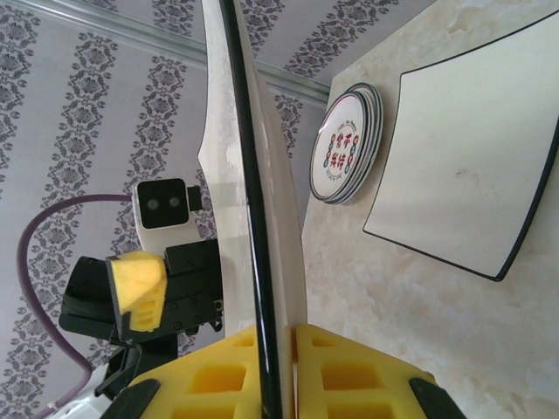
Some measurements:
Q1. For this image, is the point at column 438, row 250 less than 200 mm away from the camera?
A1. no

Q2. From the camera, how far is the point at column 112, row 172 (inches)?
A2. 26.8 in

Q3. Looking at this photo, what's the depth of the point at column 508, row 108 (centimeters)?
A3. 31.3 cm

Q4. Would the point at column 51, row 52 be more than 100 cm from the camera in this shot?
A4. no

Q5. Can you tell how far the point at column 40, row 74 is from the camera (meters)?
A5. 0.635 m

